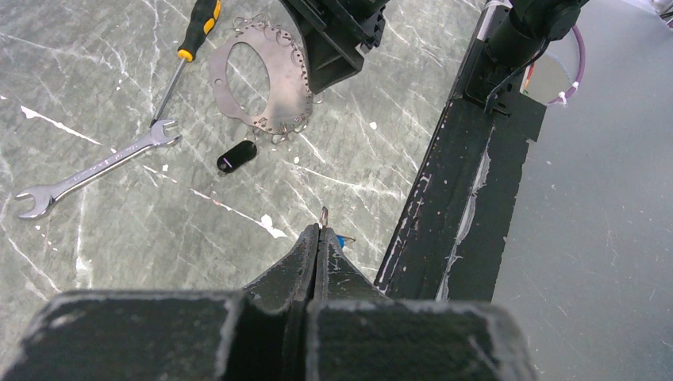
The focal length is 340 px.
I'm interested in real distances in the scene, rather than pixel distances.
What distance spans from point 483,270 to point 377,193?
0.142 m

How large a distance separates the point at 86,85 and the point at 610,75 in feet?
2.347

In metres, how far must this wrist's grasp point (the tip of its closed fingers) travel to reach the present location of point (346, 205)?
0.232

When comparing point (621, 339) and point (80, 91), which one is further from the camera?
point (80, 91)

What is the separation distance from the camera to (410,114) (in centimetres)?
43.8

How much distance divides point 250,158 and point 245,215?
6.6 centimetres

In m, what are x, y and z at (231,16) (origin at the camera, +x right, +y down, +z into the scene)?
(-0.141, -0.238, 0.460)

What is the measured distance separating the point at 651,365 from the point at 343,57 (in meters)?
0.450

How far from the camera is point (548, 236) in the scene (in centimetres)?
39.6

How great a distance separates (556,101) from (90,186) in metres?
0.587

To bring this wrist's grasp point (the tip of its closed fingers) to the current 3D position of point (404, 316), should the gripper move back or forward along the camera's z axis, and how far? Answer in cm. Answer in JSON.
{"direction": "back", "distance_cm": 11.6}

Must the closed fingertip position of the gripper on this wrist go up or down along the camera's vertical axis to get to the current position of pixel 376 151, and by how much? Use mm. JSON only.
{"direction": "up", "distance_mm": 67}

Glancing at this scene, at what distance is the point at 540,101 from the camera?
0.470 meters

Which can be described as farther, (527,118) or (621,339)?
(527,118)

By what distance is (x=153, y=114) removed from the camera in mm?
392

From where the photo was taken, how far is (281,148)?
0.397 meters

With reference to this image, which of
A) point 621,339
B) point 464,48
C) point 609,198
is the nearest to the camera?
point 621,339

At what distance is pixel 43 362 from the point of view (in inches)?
1.19

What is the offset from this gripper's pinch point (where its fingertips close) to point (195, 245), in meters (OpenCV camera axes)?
(-0.135, 0.036, 0.195)

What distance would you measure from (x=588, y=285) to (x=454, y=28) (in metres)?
0.387

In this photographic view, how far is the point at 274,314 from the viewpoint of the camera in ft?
0.133

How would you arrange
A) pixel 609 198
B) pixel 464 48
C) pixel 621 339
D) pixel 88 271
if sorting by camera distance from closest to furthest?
pixel 88 271 < pixel 621 339 < pixel 609 198 < pixel 464 48

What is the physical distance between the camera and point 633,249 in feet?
1.327

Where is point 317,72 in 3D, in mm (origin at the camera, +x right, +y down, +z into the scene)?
(-20, -126, 360)

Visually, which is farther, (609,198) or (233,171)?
(609,198)

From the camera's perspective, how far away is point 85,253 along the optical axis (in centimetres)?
32.8

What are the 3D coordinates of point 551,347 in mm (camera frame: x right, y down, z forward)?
(222, 159, 349)
